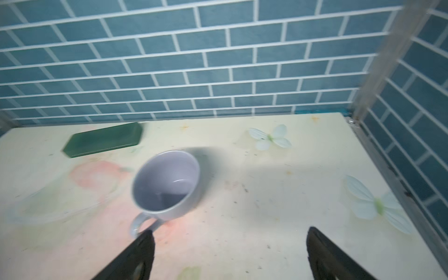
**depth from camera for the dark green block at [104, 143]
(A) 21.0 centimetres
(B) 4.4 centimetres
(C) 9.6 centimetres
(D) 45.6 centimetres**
D

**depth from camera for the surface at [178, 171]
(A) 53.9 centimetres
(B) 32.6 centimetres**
B

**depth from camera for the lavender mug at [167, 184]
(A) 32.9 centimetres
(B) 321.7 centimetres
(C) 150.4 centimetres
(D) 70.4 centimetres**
A

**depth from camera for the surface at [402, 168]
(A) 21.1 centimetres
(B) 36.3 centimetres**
B

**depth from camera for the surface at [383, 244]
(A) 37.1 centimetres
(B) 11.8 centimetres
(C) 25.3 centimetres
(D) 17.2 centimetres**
C

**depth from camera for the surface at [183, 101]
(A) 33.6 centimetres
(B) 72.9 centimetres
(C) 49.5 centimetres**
C

